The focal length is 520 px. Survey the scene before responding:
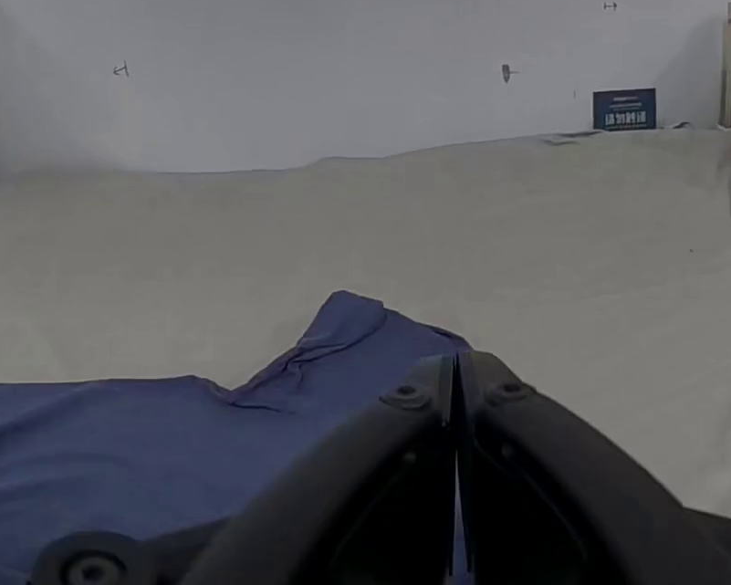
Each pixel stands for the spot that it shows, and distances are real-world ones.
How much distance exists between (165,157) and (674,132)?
4.125 ft

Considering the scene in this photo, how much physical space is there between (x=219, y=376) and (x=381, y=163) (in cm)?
71.1

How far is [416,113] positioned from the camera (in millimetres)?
1159

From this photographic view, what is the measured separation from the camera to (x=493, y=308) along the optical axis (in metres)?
0.57

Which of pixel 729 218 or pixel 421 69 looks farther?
pixel 421 69

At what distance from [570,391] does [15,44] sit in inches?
61.28

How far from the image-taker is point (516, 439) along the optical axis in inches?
3.15

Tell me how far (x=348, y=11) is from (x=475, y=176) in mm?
497

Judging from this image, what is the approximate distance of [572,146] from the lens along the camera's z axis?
101.5cm

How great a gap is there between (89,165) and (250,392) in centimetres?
113.4

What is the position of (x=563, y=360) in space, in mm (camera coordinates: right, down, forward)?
(184, 71, 476)

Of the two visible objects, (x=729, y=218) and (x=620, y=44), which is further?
(x=620, y=44)

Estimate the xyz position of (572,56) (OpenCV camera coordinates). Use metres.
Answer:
(0.485, -0.544, 1.058)

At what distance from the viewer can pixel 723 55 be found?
0.99m

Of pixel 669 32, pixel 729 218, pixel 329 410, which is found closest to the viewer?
pixel 329 410

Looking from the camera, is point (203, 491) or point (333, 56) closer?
point (203, 491)

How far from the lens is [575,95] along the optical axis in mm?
1105

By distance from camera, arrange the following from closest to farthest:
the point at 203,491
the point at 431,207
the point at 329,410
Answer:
the point at 203,491 → the point at 329,410 → the point at 431,207

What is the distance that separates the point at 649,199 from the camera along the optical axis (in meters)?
0.72

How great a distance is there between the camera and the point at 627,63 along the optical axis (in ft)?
3.45

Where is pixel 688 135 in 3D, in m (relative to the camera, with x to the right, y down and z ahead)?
(0.705, -0.312, 0.944)

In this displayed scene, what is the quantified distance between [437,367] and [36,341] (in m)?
0.63

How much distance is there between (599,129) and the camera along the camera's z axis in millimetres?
1141
